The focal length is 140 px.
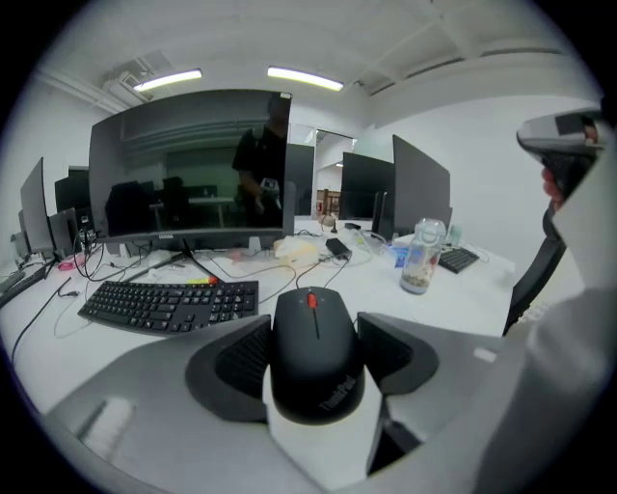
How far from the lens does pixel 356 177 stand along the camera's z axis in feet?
2.45

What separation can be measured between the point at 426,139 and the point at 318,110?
80.75 inches

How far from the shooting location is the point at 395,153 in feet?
1.41

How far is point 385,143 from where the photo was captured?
224.4 cm

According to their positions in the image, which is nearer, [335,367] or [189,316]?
[335,367]

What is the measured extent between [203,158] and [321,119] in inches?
124.28

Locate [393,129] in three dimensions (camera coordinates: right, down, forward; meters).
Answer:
(1.502, -2.105, 2.012)

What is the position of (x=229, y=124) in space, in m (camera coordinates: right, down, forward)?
(-0.178, -0.265, 0.240)

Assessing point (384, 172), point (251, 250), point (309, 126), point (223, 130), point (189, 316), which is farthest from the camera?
point (309, 126)

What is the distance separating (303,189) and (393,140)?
452mm

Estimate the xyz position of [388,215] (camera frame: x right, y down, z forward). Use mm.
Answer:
(356, -138, 620)

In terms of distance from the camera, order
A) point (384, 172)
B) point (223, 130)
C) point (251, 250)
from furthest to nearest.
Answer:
point (384, 172)
point (251, 250)
point (223, 130)

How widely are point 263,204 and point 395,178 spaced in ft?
1.48

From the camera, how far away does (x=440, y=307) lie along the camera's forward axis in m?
0.26

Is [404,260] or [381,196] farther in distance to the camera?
[381,196]

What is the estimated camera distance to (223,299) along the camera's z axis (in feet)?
0.76

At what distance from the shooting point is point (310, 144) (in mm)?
2475

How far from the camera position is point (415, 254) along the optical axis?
293 mm

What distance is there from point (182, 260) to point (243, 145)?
14.44 inches

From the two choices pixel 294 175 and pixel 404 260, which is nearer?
pixel 404 260

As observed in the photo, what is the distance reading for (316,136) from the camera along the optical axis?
2.64m

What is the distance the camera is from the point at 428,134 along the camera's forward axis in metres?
1.46

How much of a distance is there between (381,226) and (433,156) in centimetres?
201.4
